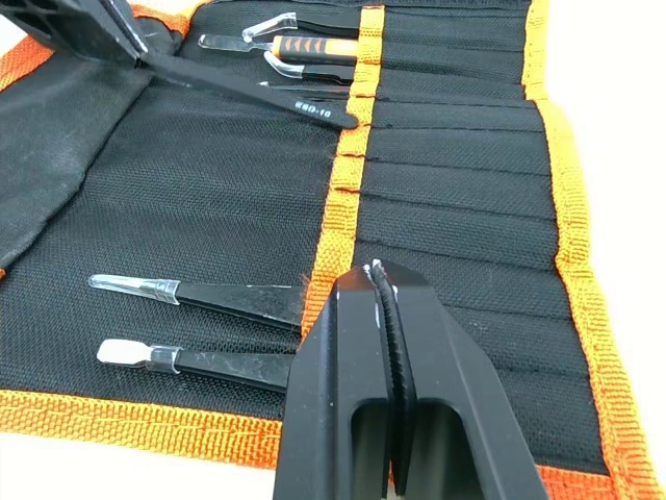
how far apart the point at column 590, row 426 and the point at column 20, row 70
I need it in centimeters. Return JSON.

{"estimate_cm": 23}

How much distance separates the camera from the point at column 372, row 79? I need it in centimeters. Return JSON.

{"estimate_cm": 16}

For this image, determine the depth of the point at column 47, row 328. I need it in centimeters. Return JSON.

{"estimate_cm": 10}

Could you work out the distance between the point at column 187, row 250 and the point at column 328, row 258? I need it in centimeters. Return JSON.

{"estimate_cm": 4}

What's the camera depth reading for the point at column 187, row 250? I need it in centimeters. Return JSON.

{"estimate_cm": 12}

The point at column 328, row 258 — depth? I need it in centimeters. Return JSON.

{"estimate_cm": 12}

